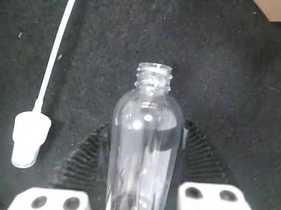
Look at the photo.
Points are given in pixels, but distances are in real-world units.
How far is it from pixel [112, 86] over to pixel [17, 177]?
Looks like 118 millimetres.
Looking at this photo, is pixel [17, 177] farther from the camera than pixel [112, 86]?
yes
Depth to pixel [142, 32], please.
135 millimetres from the camera.
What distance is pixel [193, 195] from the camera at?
Roughly 77 millimetres.
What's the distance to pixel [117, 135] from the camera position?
About 117 millimetres.
